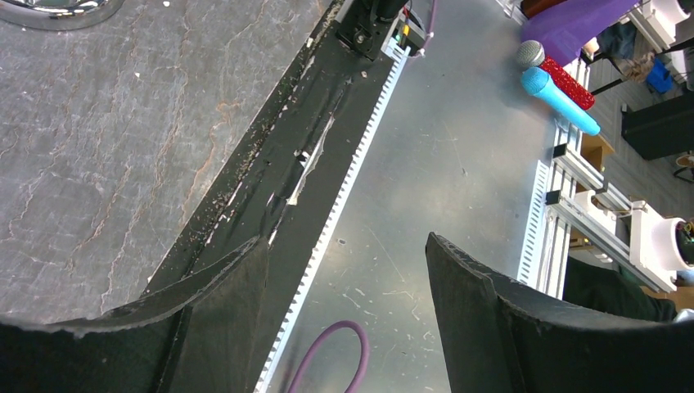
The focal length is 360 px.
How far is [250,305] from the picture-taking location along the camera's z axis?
119 mm

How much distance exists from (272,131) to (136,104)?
146 millimetres

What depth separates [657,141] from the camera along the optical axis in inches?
100.61

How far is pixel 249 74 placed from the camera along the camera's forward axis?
0.436m

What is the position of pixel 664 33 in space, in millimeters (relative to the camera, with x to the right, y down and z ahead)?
(957, -506, 1078)

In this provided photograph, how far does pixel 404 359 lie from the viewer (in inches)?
18.06

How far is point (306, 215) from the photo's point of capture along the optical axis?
433 millimetres

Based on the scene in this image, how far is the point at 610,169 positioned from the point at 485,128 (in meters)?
2.359

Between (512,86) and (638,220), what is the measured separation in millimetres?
415

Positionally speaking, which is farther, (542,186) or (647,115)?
(647,115)

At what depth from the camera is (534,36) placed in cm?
72.6

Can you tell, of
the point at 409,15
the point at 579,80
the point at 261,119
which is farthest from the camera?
the point at 579,80

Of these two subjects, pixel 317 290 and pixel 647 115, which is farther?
pixel 647 115

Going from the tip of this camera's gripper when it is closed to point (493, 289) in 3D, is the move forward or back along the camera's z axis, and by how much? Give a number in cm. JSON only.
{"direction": "back", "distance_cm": 6.2}

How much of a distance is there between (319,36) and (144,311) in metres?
0.496

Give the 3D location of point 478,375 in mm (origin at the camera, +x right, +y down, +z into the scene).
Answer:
(32, 46, 90)

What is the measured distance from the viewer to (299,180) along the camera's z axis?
43.8 centimetres

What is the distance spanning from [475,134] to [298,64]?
1.074ft

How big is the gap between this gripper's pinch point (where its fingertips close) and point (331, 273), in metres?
0.294

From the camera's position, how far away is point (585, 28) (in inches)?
26.13

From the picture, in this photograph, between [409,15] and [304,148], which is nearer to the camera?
[304,148]

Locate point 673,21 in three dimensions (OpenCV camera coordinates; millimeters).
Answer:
(974, -537, 1072)

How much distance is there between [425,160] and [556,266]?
0.343 metres

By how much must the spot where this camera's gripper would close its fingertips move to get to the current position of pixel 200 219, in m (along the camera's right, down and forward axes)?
(-0.161, 0.004, 0.228)

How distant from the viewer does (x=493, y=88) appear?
66.6 centimetres

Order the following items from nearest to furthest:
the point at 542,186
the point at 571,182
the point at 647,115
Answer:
the point at 542,186, the point at 571,182, the point at 647,115

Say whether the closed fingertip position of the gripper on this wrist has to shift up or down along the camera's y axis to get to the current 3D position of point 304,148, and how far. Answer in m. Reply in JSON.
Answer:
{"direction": "up", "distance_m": 0.081}
